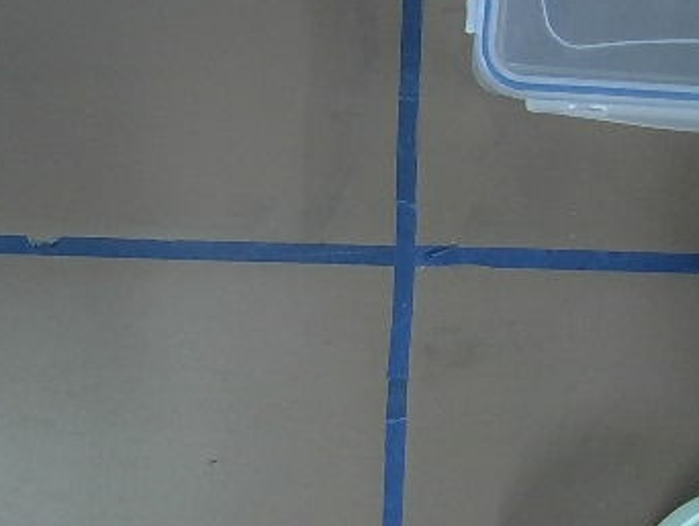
I need to know if the spot at pixel (620, 242) is closer than 300 millimeters to the camera. Yes or no?

no

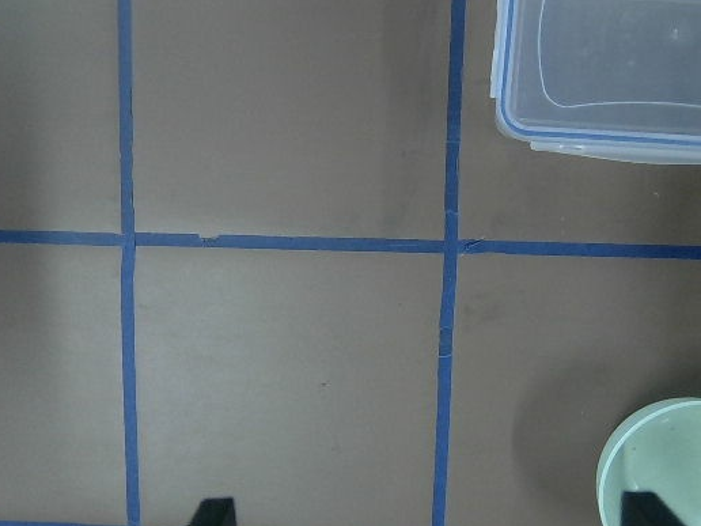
I need to know if the spot at pixel (177, 294) is closer than 950 millimeters to the camera. Yes or no?

yes

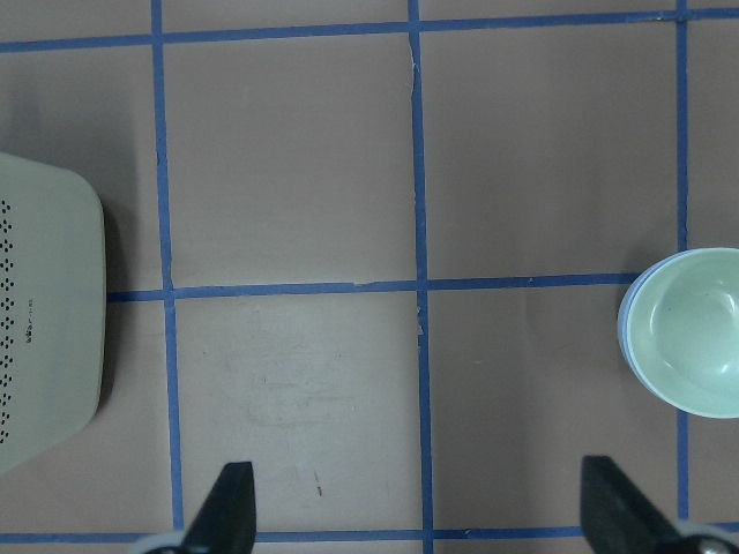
I need to know if the spot at pixel (606, 88) is closer than 1000 millimeters to the camera. Yes or no?

yes

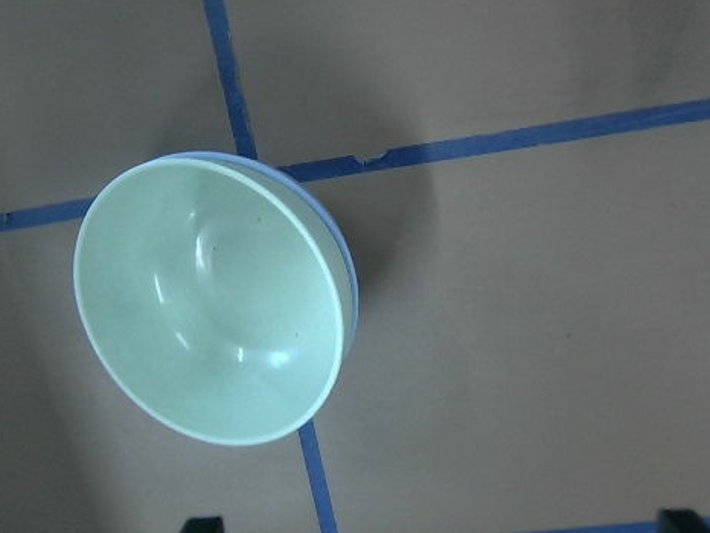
I need to know if the spot at pixel (46, 92) is closer than 200 millimeters to the camera. Yes or no?

no

